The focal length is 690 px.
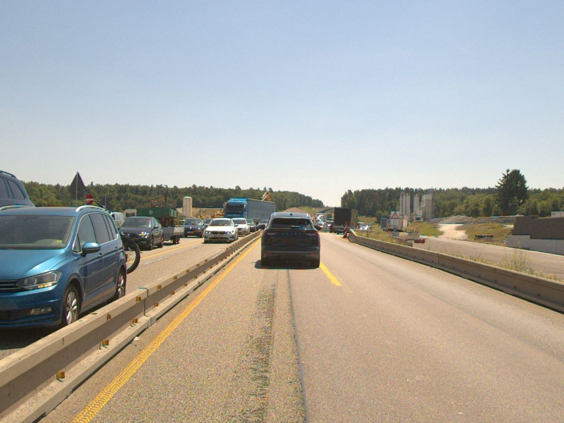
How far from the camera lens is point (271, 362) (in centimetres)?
718

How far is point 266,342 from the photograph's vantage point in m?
8.30

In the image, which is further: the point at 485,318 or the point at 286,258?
the point at 286,258

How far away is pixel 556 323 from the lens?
35.0ft

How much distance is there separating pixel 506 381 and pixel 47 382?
424cm

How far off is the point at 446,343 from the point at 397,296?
17.2ft

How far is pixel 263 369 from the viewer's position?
6976mm

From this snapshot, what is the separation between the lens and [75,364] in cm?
633

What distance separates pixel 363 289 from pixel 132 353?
7.90m

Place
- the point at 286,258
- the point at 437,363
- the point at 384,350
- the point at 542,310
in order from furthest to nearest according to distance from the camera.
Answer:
the point at 286,258 → the point at 542,310 → the point at 384,350 → the point at 437,363

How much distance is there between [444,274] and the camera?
66.3ft

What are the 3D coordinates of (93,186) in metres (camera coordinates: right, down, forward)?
(-12.99, -1.67, 47.80)

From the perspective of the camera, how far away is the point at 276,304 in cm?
1184

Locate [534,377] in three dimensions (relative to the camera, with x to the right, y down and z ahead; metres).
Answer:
(2.52, 1.58, 6.78)

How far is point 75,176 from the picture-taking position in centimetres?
3907

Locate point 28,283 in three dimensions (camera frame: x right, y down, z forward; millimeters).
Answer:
(-3189, 867, 8742)

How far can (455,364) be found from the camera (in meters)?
7.29

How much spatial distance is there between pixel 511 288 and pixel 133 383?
11162 mm

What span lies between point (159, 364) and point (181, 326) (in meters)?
2.62

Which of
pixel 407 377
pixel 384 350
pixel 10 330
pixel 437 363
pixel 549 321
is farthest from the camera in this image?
pixel 549 321

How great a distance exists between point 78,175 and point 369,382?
115 ft

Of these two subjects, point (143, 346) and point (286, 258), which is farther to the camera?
point (286, 258)

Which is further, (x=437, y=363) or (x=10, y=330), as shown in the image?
(x=10, y=330)
